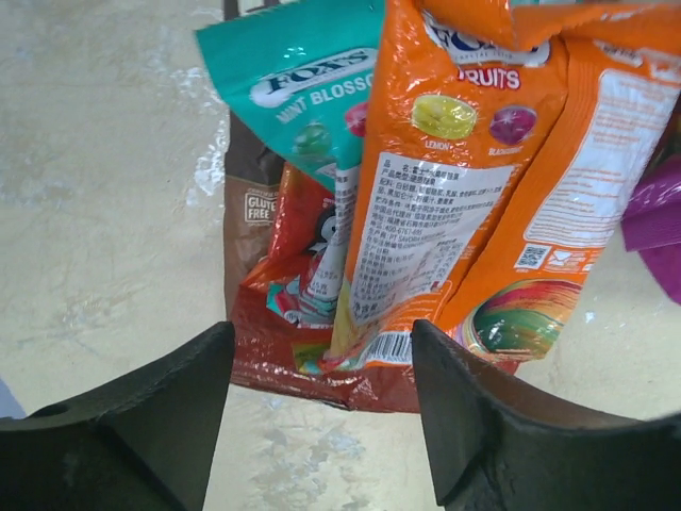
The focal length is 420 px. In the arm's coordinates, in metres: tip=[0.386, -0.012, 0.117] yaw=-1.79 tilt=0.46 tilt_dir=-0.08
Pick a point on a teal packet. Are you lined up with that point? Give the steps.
Teal packet: at (289, 66)
Spot straight below the gripper: (329, 296)
Gap right in the picture ≈ -0.009 m
Gap up in the picture ≈ 0.085 m
Picture right, in the arm's axes = (cos(yaw), sin(yaw)) = (cos(-1.79), sin(-1.79)) = (-0.217, -0.976)
Picture up, in the arm's axes = (-sin(yaw), cos(yaw)) = (0.976, -0.217)
Move = gap right * picture right + gap up * picture up = -0.009 * (-0.217, -0.976) + 0.085 * (0.976, -0.217) = (0.085, -0.010) m
Target = tip + move = (0.386, -0.012) + (0.085, -0.010) = (0.471, -0.022) m
Distance to move = sqrt(0.085^2 + (-0.010)^2) = 0.086 m
Lined up (within 0.02 m)? 0.086 >= 0.02, so no
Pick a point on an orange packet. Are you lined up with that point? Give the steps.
Orange packet: at (514, 302)
Spot straight below the gripper: (329, 296)
Gap right in the picture ≈ 0.079 m
Gap up in the picture ≈ -0.004 m
Picture right, in the arm's axes = (cos(yaw), sin(yaw)) = (cos(-1.79), sin(-1.79)) = (-0.217, -0.976)
Picture up, in the arm's axes = (-sin(yaw), cos(yaw)) = (0.976, -0.217)
Move = gap right * picture right + gap up * picture up = 0.079 * (-0.217, -0.976) + (-0.004) * (0.976, -0.217) = (-0.021, -0.076) m
Target = tip + move = (0.386, -0.012) + (-0.021, -0.076) = (0.365, -0.088) m
Distance to move = sqrt((-0.021)^2 + (-0.076)^2) = 0.079 m
Lined up (within 0.02 m)? 0.079 >= 0.02, so no
